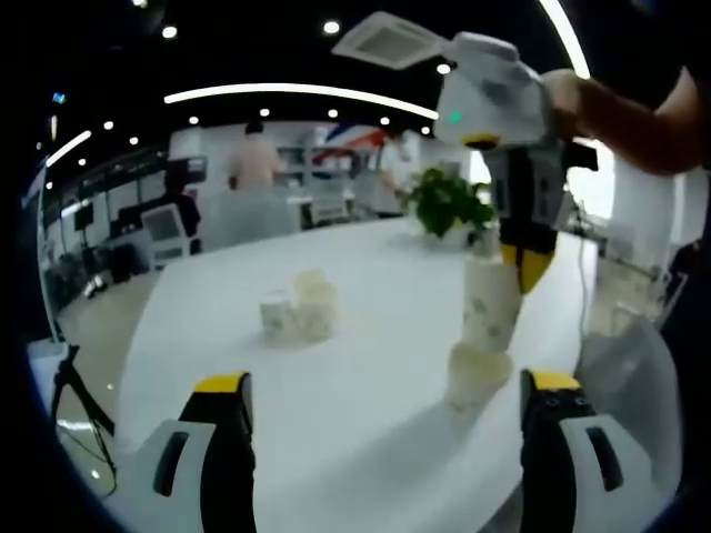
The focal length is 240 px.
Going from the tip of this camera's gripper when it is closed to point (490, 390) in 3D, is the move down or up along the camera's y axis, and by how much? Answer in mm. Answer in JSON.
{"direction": "down", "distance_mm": 73}

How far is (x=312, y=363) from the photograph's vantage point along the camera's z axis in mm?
344

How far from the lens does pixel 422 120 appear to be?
5.761 meters

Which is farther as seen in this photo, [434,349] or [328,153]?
[328,153]

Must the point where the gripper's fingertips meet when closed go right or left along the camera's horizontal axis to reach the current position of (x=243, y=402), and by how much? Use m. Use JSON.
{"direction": "left", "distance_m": 0.059}

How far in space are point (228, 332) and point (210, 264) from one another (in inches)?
20.33

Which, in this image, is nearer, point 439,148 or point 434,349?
point 434,349

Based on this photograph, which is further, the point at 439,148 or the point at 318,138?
the point at 439,148

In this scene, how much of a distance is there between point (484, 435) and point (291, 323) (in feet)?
1.098

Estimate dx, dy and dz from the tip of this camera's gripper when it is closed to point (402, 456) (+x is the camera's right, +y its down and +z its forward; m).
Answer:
(0.028, 0.153, 0.080)

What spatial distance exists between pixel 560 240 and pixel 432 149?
20.455ft

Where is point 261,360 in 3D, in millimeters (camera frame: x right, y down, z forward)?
(-196, 144, 339)

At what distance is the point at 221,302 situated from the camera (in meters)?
0.499

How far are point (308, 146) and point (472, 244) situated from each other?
5.126 meters

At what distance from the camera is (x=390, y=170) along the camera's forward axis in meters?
1.670

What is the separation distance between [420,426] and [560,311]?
0.476m

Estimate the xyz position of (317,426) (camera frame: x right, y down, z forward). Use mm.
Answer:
(-76, 187, 238)

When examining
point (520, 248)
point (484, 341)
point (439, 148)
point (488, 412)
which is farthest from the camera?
point (439, 148)

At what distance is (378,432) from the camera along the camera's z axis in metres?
0.236

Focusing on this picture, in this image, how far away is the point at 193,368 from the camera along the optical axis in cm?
28.9

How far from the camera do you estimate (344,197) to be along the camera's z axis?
120.57 inches

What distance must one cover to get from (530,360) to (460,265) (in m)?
0.451

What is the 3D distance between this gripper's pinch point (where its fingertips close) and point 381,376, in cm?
22.6

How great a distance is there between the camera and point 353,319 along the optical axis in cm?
46.5

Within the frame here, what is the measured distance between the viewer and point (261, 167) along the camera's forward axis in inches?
74.74

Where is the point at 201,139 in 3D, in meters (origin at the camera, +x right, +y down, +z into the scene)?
(-3.624, -2.723, 3.205)

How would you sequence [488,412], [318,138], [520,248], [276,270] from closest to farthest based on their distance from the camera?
[520,248], [488,412], [276,270], [318,138]
